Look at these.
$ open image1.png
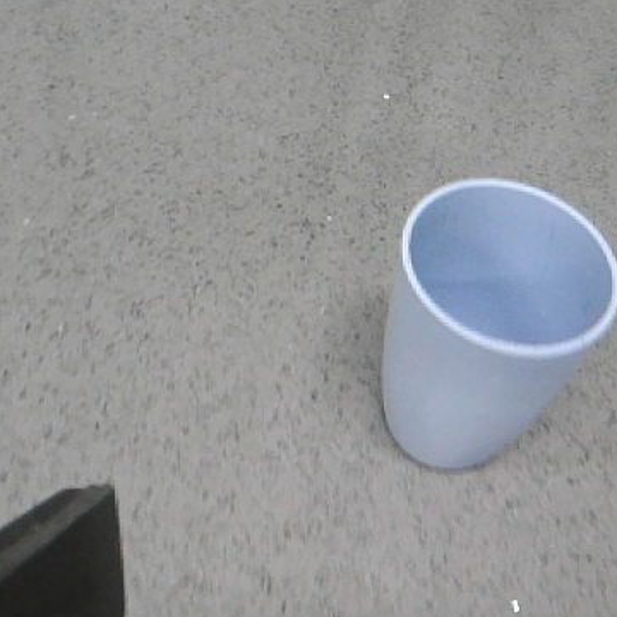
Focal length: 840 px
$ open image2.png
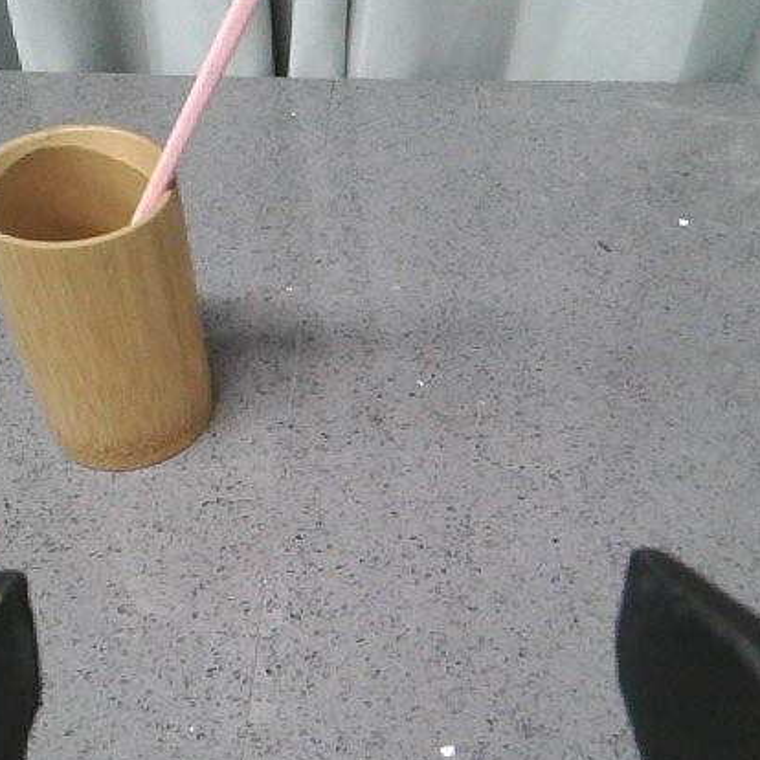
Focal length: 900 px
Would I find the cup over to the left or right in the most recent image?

left

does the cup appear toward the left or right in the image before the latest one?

right

